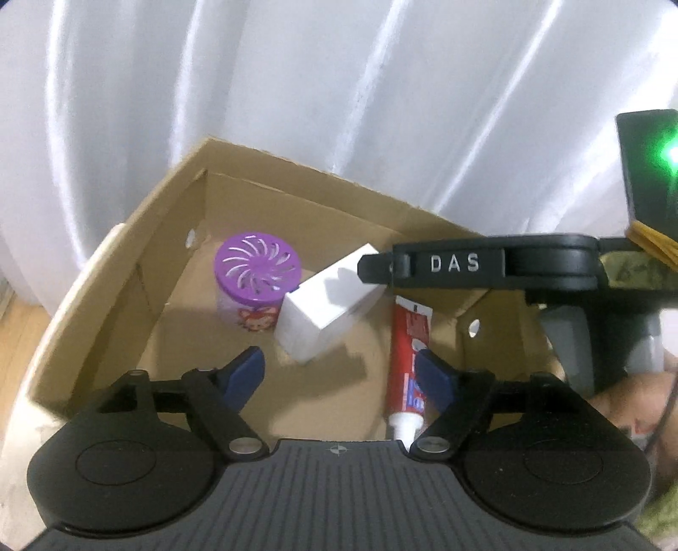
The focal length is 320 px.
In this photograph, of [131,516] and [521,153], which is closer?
[131,516]

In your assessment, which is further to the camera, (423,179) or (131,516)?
(423,179)

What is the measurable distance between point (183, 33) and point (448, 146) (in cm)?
27.0

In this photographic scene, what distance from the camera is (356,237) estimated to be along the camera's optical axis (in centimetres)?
25.4

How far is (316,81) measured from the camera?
0.227 meters

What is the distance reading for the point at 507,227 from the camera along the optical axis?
0.351 m

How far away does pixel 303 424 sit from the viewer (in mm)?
211

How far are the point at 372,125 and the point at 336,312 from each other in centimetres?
17.7

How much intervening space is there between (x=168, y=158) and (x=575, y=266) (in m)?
0.343

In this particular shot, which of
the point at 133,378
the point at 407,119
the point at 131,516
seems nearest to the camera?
the point at 131,516

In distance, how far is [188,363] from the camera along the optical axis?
0.207 meters

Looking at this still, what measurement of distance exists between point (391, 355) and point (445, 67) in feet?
0.840

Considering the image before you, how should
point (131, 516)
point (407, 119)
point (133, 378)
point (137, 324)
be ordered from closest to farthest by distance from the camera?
point (131, 516) → point (133, 378) → point (137, 324) → point (407, 119)

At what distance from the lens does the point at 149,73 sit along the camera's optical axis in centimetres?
20.3

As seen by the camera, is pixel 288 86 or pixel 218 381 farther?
pixel 288 86

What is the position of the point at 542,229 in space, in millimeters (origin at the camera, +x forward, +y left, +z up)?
(331, -261, 68)

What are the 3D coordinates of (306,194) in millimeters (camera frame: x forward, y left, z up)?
(231, 21, 67)

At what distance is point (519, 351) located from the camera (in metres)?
0.217

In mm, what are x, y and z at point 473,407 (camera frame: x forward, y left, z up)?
(76, -38, -34)

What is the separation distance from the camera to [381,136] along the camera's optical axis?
0.270 metres

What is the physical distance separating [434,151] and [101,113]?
0.343 metres

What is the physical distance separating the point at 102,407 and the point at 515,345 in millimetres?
264

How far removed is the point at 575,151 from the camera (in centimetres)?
25.3
